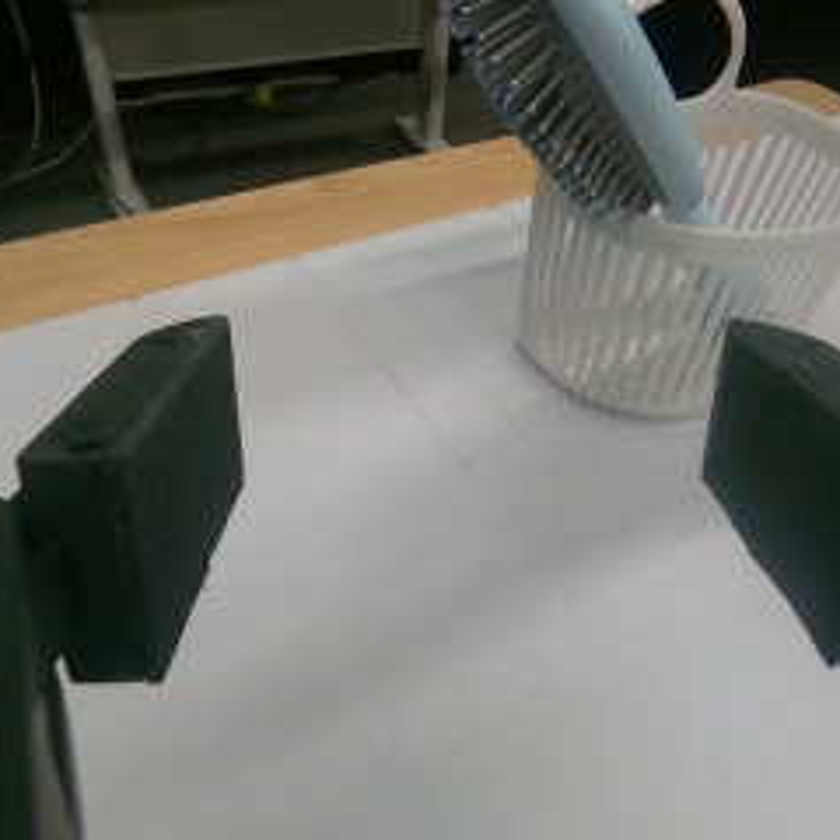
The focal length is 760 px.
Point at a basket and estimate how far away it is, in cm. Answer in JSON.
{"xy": [635, 292], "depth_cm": 27.0}
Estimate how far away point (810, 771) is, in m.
0.220
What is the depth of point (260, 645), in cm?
23.2
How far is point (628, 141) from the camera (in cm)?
21.9
